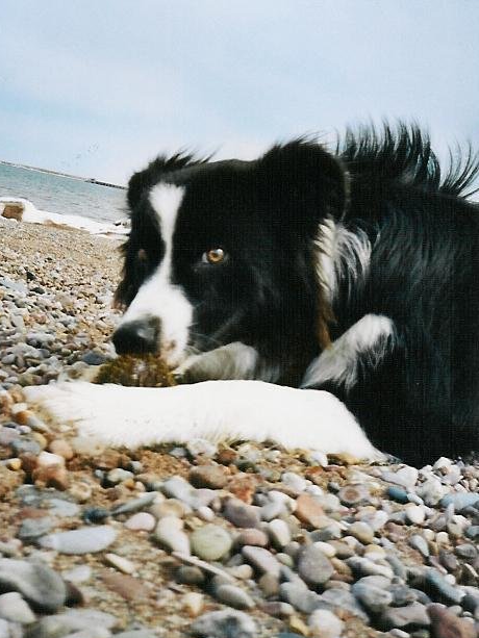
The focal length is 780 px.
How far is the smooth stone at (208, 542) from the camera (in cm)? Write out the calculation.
Endpoints: (190, 542), (232, 542)
Physical span ~ 2.1 cm
Apparent span = 232 - 190 = 42 px
Distance = focal length * physical span / apparent span = 780 * 2.1 / 42 = 39.0 cm
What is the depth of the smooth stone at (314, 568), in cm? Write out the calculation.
Endpoints: (299, 550), (329, 580)
Physical span ~ 2.1 cm
Apparent span = sqrt((329 - 299)**2 + (580 - 550)**2) = 42 px
Distance = focal length * physical span / apparent span = 780 * 2.1 / 42 = 39.0 cm
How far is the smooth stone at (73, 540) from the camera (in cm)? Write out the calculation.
Endpoints: (40, 545), (117, 535)
Physical span ~ 3.6 cm
Apparent span = sqrt((117 - 40)**2 + (545 - 535)**2) = 78 px
Distance = focal length * physical span / apparent span = 780 * 3.6 / 78 = 36.0 cm
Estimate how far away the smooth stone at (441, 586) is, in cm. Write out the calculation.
Endpoints: (424, 573), (462, 601)
Physical span ~ 2.3 cm
Apparent span = sqrt((462 - 424)**2 + (601 - 573)**2) = 47 px
Distance = focal length * physical span / apparent span = 780 * 2.3 / 47 = 38.2 cm
